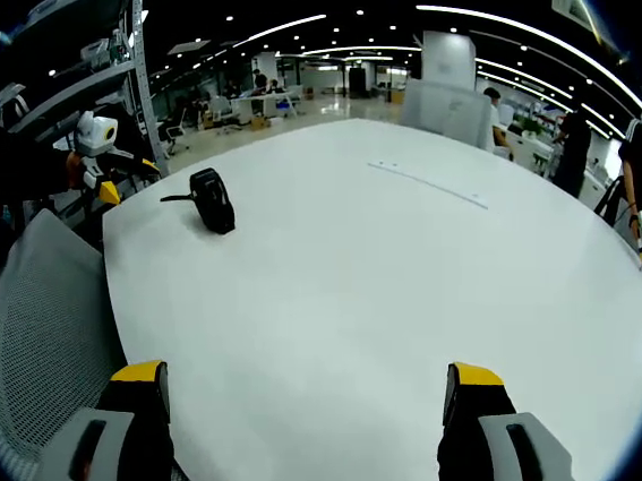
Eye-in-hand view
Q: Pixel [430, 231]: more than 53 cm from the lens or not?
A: Nope.
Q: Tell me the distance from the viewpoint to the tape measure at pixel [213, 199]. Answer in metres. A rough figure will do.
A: 0.33 m.
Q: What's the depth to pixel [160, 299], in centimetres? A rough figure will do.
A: 23 cm.
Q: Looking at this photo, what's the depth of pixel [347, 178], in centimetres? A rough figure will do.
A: 49 cm.
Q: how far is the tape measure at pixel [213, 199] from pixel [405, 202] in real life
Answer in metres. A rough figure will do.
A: 0.32 m.
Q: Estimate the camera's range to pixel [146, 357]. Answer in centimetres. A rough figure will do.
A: 17 cm.
